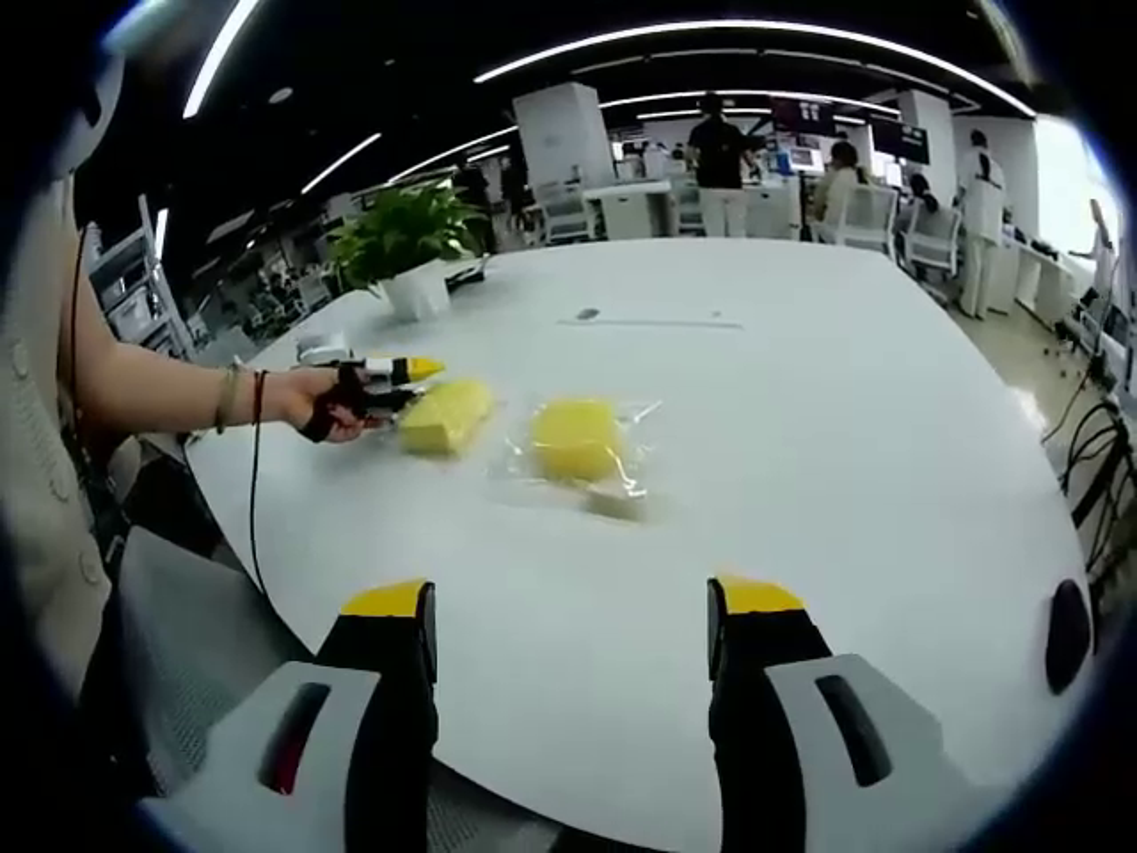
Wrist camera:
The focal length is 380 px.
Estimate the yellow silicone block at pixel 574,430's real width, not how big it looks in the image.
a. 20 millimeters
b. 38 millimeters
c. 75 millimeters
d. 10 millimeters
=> c
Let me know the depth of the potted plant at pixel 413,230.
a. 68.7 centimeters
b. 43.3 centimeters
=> a
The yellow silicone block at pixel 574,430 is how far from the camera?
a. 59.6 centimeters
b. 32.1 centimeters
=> b
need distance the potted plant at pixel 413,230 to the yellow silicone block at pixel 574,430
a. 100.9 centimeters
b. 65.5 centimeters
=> b
